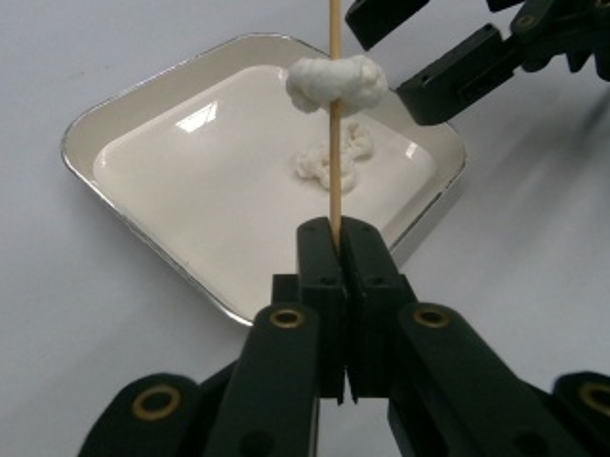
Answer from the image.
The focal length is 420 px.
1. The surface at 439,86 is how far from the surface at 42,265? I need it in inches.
I'd say 6.8 inches.
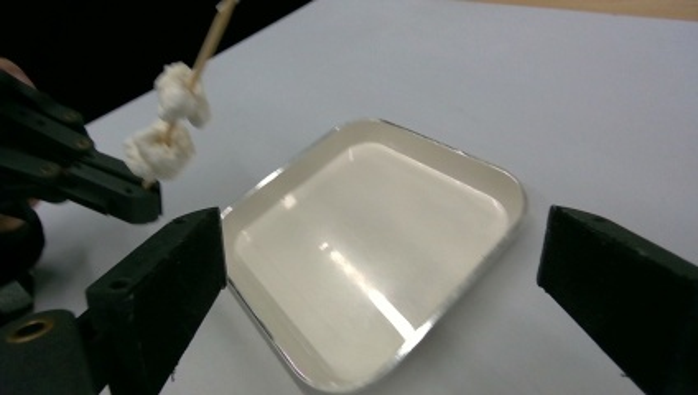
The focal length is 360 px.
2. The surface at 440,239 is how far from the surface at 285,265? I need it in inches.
I'd say 3.6 inches.
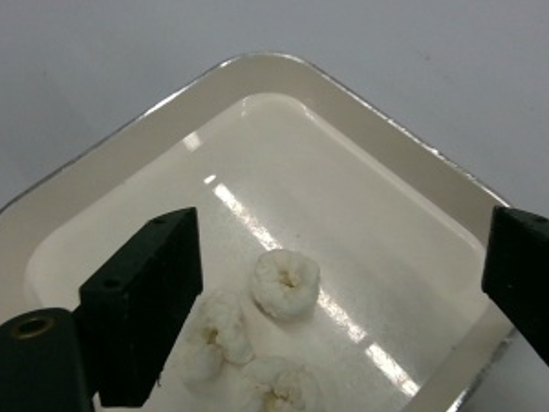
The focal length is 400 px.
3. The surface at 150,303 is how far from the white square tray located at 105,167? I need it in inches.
I'd say 4.3 inches.
